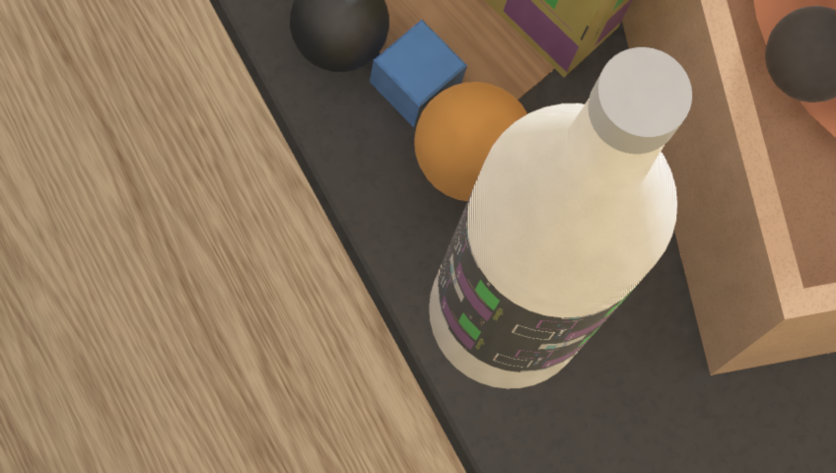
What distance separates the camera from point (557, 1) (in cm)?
80.8

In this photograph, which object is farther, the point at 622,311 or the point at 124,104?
the point at 124,104

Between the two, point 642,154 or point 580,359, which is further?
point 580,359

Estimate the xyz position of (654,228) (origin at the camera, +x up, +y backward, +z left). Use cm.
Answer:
(0.3, -63.3, -8.6)

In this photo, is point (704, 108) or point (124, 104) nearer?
point (704, 108)

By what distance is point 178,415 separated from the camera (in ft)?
5.66

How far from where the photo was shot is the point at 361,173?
2.771 ft

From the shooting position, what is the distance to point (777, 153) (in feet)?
2.83

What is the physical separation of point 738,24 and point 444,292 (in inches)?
9.03

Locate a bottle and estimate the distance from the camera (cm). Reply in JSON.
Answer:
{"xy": [562, 225], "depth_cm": 61.6}

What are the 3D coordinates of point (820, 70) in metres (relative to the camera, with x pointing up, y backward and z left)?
(0.078, -0.809, -0.188)

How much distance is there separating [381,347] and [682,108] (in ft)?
4.04

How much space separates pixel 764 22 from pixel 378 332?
3.136 feet

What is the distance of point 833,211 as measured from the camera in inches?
33.73

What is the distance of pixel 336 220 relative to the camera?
84.4 centimetres

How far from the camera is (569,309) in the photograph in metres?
0.67

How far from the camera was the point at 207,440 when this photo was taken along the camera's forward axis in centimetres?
171.9

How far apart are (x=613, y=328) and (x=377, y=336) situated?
3.086 ft
